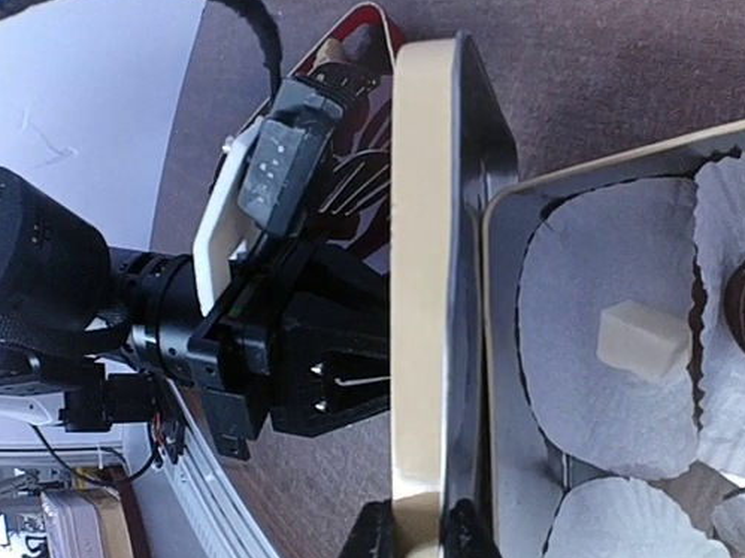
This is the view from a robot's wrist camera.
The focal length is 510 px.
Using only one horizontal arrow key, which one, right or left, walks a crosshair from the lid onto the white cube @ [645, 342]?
right
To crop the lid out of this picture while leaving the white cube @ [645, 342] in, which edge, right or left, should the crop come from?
left
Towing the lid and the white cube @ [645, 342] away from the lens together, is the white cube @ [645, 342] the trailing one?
no
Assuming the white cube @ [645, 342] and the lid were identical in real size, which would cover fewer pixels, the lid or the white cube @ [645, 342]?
the white cube
